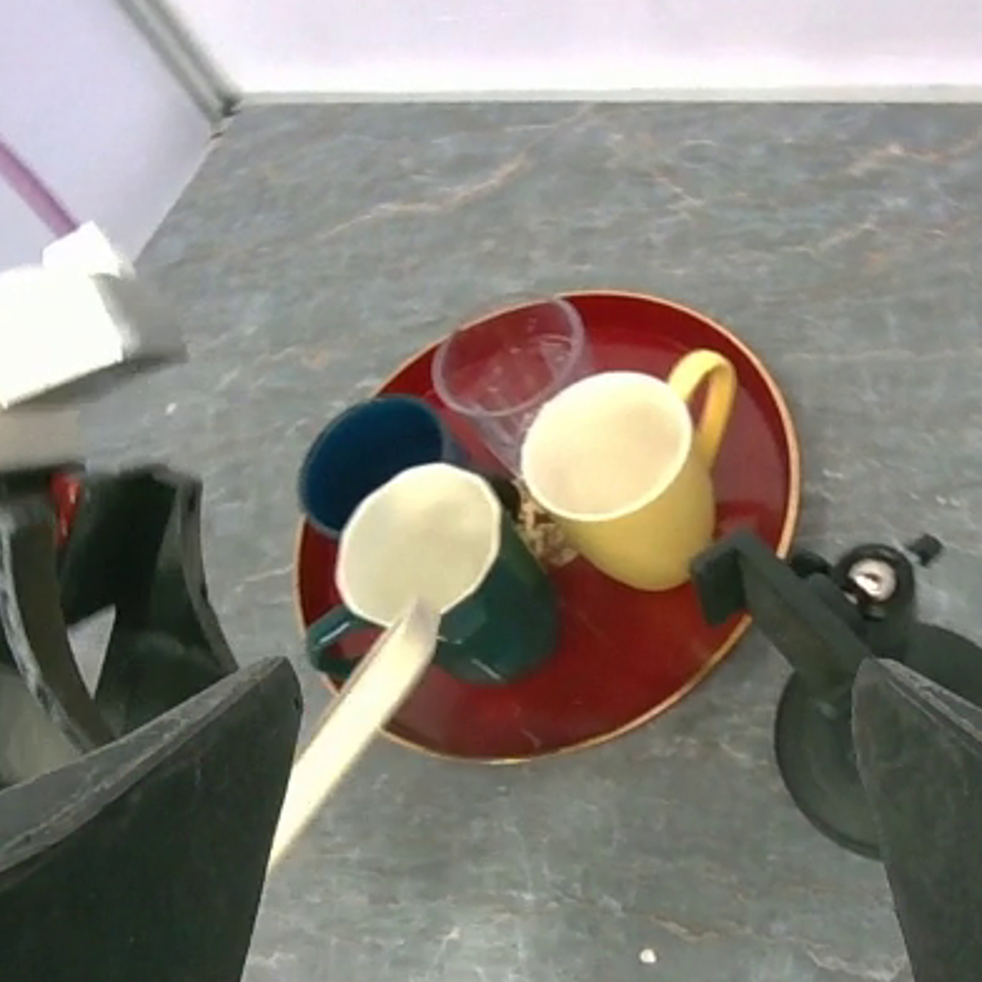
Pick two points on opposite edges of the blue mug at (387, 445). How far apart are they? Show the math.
True size ≈ 8.7 cm
Opposite edges: (299, 499), (438, 415)
Size in the image = √((438 − 299)² + (499 − 415)²) = 162 px
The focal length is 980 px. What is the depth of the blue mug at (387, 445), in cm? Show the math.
Depth = focal length × true size ÷ size in the image = 980 × 8.7 ÷ 162 = 52.6 cm
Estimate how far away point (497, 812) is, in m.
0.50
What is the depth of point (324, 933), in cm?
49.9
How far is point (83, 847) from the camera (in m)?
0.09
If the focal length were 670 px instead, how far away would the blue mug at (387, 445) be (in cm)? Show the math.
Depth = focal length × true size ÷ size in the image = 670 × 8.7 ÷ 162 = 36.0 cm
